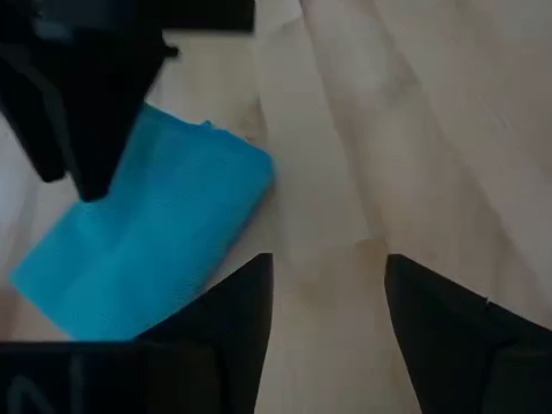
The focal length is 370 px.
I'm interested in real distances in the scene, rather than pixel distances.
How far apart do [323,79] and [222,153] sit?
0.083m

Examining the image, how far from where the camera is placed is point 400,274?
90mm

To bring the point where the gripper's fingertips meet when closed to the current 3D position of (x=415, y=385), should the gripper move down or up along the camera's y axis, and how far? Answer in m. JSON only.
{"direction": "down", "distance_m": 0.022}

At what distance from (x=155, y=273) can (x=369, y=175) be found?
11.5 cm

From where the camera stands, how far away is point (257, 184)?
0.194 meters

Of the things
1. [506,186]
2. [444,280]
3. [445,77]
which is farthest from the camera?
[445,77]

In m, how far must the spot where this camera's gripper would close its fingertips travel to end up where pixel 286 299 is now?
0.066

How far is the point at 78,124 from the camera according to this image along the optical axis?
0.154 metres

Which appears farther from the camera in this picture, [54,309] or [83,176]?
[54,309]

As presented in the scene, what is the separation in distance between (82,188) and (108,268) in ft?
0.145

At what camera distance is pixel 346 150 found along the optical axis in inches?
7.66

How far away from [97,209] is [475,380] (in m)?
0.187

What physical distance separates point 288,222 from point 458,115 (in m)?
0.098

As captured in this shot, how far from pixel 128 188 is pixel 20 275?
77 millimetres

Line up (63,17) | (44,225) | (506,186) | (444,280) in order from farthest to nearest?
1. (44,225)
2. (506,186)
3. (63,17)
4. (444,280)

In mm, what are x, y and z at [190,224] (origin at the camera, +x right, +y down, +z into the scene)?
(-42, 9, 187)

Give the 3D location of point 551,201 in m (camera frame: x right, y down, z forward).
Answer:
(0.107, -0.002, 0.137)

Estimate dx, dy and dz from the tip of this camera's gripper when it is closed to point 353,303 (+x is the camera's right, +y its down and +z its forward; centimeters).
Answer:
(1.5, 2.0, 4.6)

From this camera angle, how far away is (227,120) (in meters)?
0.252

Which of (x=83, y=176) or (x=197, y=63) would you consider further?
(x=197, y=63)

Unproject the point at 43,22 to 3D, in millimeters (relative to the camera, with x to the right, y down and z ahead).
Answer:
(-75, -60, 125)

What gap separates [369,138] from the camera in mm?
191

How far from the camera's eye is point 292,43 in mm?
260

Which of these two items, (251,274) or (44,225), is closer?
(251,274)

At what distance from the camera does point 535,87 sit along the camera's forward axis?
16.2cm

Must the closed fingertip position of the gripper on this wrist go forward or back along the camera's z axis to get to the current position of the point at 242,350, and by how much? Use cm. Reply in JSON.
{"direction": "back", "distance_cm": 3.7}

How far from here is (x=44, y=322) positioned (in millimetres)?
240
